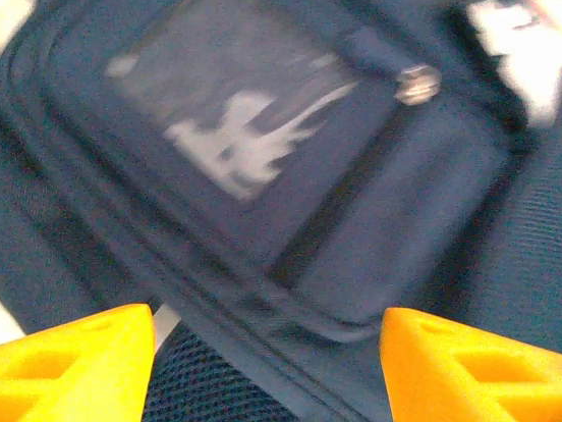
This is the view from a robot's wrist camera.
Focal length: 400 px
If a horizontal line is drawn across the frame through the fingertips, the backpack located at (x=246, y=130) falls above it.
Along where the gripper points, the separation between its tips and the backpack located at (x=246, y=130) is 0.10m.
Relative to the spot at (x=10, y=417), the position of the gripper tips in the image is higher.
